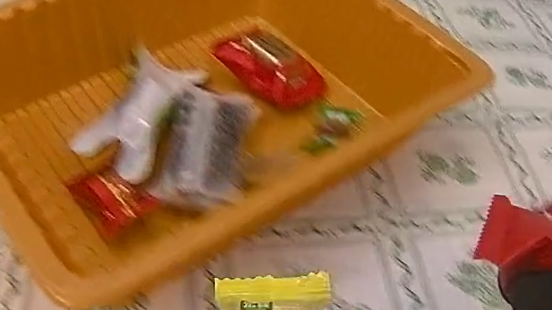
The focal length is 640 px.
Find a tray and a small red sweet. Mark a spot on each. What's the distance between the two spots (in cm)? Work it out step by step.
Tray: pixel (25, 73), depth ≈ 36.5 cm
Small red sweet: pixel (280, 76), depth ≈ 38.1 cm
Offset in the image plane ≈ 15.7 cm
Depth offset = 38.1 - 36.5 = 1.6 cm
Straight-line distance = √(offset in the image plane² + depth offset²) = √(15.7² + 1.6²) = 15.8 cm
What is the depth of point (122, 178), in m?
0.33
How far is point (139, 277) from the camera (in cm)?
23.3
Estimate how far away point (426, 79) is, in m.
0.38
